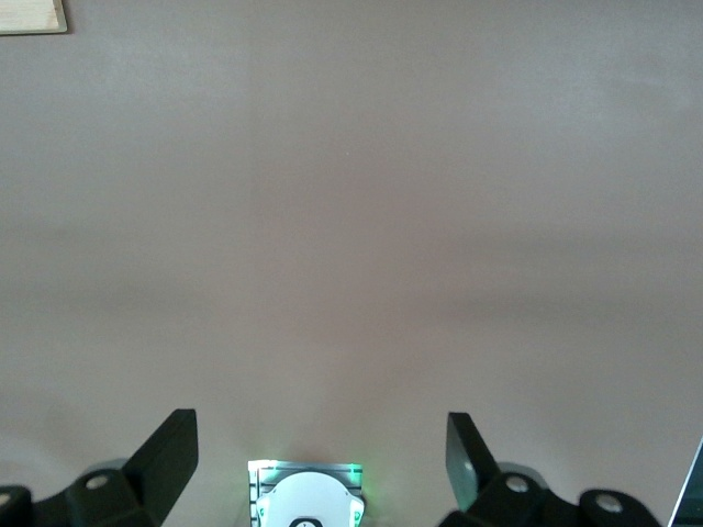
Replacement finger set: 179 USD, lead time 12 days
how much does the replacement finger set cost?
The replacement finger set costs 179 USD.
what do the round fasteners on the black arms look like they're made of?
Shiny metal
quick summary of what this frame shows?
A mostly empty, plain greyish surface with black gripper parts in the lower corners, a white device with a greenish glow at the bottom centre, and the corner of a pale object at the top left.
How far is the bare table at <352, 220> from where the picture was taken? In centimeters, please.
60
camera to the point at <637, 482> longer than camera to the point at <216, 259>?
yes
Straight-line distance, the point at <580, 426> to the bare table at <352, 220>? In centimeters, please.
53
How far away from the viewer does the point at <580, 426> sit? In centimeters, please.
72
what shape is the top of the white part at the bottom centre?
It's rounded, like a dome.
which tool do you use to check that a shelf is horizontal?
A spirit level
